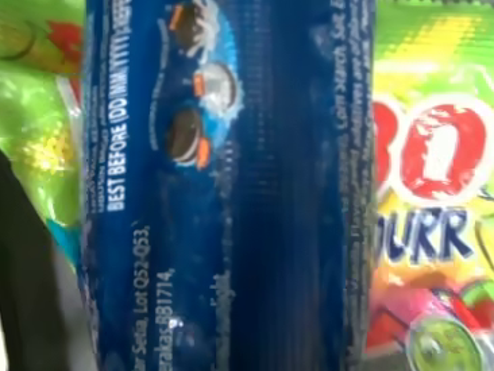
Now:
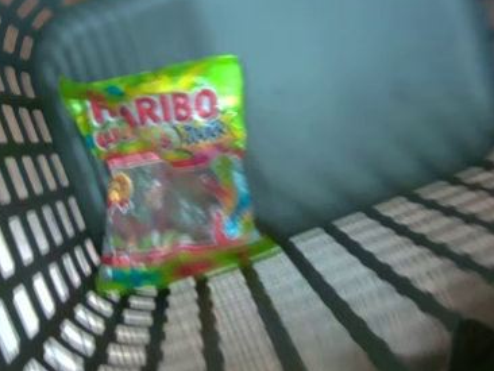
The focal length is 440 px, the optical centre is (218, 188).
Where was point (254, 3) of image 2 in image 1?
out of view
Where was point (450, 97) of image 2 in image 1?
out of view
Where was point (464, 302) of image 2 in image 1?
out of view
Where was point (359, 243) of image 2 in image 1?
out of view
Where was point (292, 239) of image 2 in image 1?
out of view
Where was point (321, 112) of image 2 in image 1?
out of view
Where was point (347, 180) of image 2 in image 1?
out of view
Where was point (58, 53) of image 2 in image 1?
out of view
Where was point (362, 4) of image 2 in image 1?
out of view
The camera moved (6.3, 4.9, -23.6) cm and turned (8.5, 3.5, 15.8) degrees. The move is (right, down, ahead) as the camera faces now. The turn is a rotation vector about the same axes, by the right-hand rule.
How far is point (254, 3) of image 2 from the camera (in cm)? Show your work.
In image 1: out of view, so can't triangulate
Depth ≈ 35.3 cm
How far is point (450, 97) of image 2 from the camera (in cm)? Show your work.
In image 1: out of view, so can't triangulate
Depth ≈ 36.4 cm
